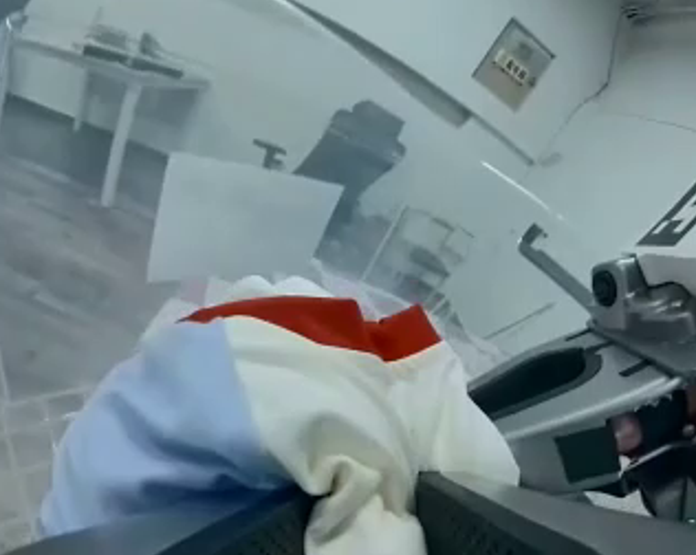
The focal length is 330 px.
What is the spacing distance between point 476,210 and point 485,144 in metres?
2.414

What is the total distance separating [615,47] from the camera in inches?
76.46

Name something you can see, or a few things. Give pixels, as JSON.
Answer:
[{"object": "white garment", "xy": [311, 412]}]

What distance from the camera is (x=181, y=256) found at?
217mm

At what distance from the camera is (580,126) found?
2.185 meters

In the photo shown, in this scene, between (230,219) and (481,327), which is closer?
(230,219)

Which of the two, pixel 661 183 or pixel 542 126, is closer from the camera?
pixel 661 183

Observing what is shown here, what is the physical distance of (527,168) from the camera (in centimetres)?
253.9

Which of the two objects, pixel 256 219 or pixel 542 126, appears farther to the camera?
pixel 542 126

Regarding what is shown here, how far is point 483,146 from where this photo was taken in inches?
96.68

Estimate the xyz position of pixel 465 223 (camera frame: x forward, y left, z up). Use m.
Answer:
(0.433, -0.157, 0.075)

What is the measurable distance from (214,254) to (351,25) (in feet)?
7.974

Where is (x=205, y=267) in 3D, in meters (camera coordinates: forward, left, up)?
(0.236, 0.104, 0.008)

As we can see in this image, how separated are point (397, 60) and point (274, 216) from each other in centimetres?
245.2

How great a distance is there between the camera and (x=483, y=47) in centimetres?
205.7

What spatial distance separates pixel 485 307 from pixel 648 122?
2.380 metres

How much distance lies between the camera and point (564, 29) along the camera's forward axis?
6.361ft

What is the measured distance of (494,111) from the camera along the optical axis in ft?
7.494
